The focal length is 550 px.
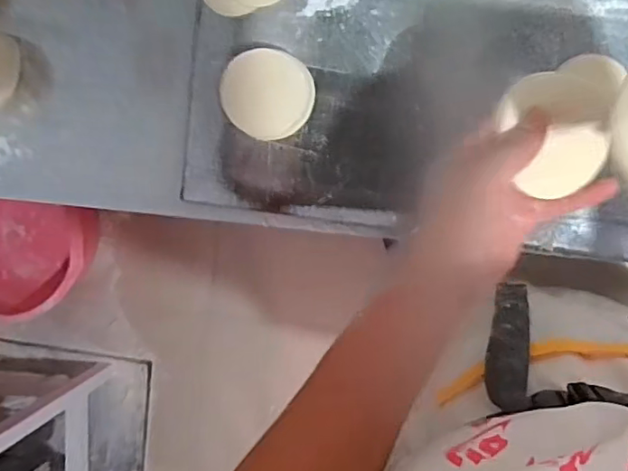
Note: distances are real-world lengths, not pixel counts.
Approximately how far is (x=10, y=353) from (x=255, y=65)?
141.9 centimetres

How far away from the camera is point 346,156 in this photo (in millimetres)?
592

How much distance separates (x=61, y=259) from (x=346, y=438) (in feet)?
4.81

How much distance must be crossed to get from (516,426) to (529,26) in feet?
1.31

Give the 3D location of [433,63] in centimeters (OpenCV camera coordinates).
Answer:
(12.6, -18.1, 56.0)

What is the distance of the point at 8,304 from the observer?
1583mm

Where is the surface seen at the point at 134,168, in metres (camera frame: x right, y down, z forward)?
(-0.205, -0.079, 0.657)

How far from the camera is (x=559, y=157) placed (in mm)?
358

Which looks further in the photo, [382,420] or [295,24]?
[295,24]

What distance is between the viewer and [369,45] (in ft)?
1.87

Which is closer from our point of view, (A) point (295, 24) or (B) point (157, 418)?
(A) point (295, 24)

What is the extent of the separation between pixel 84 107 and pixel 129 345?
106.9 centimetres

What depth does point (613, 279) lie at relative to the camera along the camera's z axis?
0.64m

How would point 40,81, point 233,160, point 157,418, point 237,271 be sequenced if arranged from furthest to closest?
point 157,418, point 237,271, point 40,81, point 233,160

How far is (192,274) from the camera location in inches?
59.13

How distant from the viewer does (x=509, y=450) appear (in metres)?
0.31

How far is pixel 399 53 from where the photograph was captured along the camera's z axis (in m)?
0.56

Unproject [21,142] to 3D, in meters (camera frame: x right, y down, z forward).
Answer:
(-0.347, -0.113, 0.692)

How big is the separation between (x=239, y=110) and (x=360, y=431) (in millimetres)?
343

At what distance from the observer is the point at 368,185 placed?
1.943 feet

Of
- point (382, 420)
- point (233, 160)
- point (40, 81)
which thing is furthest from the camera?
point (40, 81)

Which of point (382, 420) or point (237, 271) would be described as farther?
point (237, 271)

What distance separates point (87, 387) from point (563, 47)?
1431 millimetres
